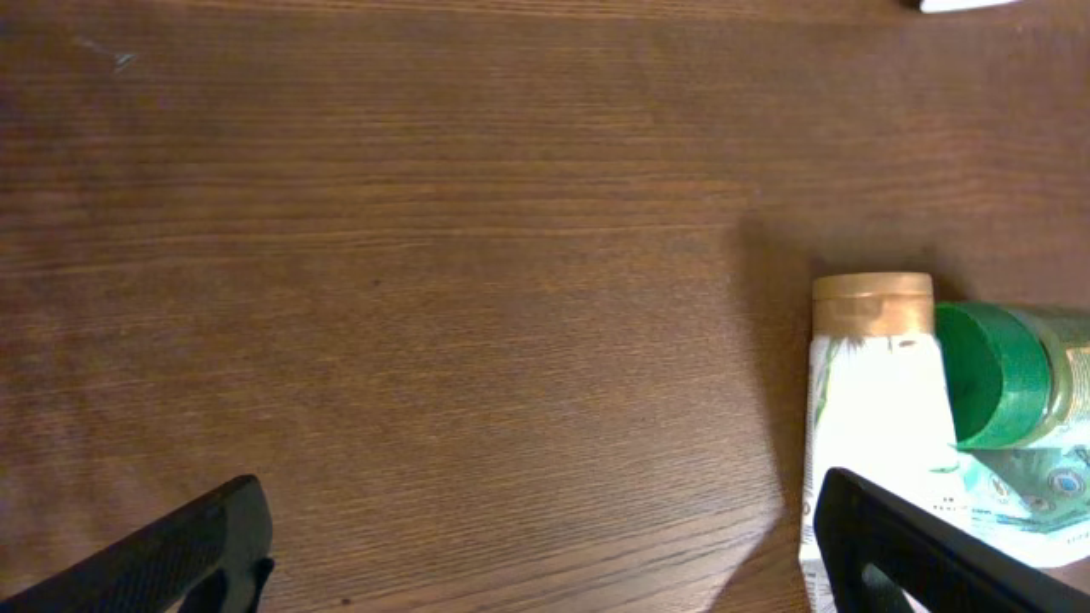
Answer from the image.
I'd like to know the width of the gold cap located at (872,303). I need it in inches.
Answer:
1.1 inches
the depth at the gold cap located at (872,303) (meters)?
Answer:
0.239 meters
